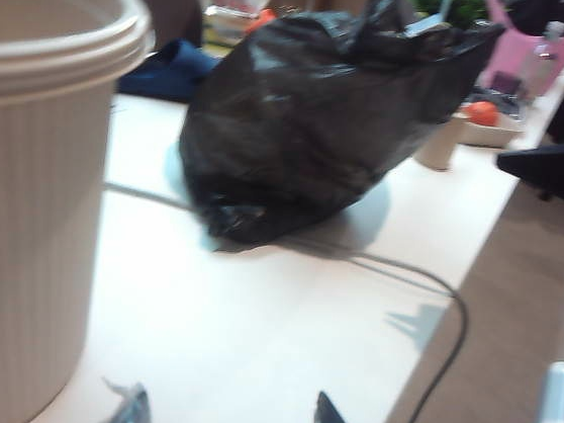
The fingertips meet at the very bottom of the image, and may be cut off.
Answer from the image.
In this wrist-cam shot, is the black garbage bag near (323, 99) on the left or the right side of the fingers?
right

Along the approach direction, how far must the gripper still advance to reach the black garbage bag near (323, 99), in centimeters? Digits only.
39

